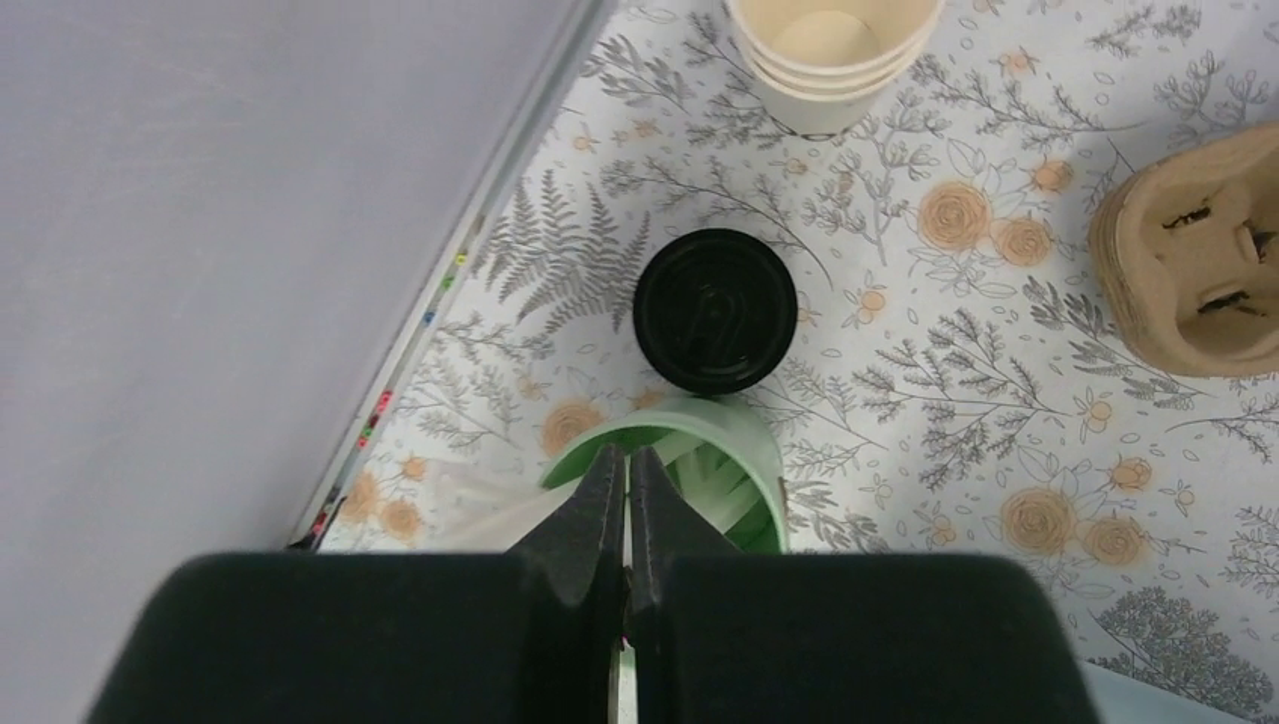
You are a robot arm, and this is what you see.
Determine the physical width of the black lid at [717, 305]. approximately 8.8 cm
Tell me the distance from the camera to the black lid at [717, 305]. approximately 36.1 cm
